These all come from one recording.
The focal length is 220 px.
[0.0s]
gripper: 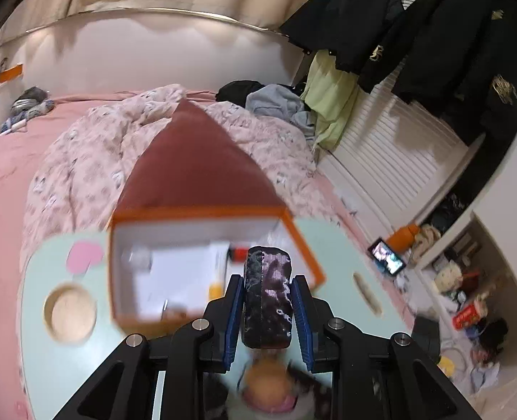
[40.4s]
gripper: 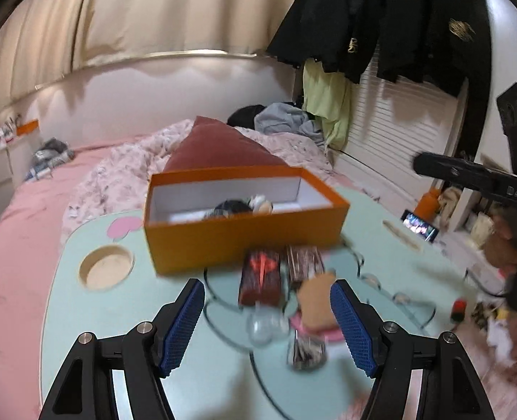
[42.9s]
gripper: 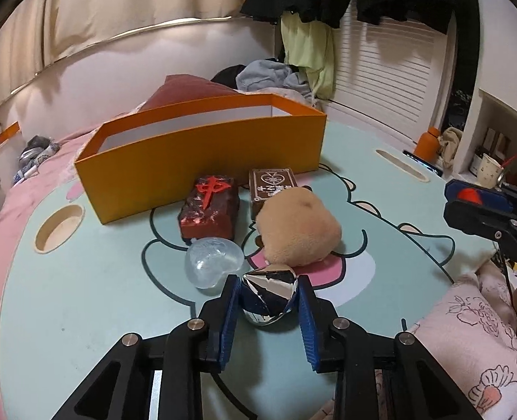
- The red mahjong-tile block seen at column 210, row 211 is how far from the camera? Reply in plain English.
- About 146 mm.
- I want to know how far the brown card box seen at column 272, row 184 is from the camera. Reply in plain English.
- Estimated at 183 mm.
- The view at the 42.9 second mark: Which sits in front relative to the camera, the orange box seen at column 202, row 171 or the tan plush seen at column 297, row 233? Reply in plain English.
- Going with the tan plush.
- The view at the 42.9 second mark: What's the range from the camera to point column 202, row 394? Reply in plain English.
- It's about 78 mm away.
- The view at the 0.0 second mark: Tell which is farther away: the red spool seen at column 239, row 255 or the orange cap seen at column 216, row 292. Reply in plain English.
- It would be the red spool.
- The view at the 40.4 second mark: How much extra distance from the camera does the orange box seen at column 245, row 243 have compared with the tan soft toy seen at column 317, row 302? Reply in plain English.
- Estimated 58 mm.
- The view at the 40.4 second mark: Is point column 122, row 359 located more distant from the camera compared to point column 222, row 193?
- no
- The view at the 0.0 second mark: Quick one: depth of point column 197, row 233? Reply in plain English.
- The depth is 283 mm.
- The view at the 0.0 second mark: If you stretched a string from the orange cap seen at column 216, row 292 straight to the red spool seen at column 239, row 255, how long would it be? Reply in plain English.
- Just about 70 mm.
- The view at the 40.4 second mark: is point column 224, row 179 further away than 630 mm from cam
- no
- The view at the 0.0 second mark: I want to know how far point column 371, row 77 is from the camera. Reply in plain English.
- Point column 371, row 77 sits about 619 mm away.
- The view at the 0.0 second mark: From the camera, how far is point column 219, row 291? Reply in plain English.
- Maybe 263 mm.
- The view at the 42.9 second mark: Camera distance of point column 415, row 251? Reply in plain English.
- Roughly 151 mm from the viewpoint.
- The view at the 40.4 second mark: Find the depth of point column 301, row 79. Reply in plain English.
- Maybe 1341 mm.
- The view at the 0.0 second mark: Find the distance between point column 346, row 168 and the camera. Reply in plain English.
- Depth: 1044 mm.
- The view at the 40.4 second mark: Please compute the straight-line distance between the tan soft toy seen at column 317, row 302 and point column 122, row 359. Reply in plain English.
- Best guess: 160 mm.
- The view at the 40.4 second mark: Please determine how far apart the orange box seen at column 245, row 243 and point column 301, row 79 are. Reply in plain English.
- Somewhere around 1496 mm.
